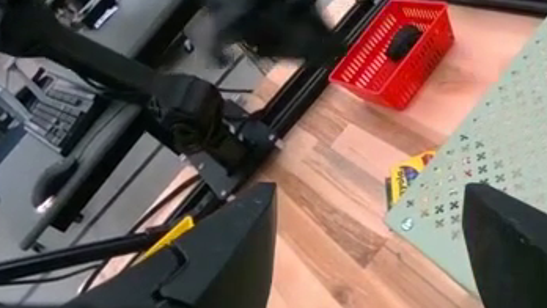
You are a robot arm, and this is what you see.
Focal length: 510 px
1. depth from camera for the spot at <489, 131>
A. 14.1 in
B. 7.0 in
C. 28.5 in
A. 14.1 in
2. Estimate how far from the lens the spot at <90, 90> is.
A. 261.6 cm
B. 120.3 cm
B. 120.3 cm
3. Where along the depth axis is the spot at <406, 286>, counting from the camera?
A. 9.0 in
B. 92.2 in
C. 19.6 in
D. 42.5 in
C. 19.6 in
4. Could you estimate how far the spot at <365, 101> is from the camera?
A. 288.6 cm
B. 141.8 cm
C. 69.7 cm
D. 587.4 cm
C. 69.7 cm
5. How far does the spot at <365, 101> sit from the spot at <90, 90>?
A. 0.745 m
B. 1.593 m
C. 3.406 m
A. 0.745 m
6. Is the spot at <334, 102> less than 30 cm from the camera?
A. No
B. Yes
A. No
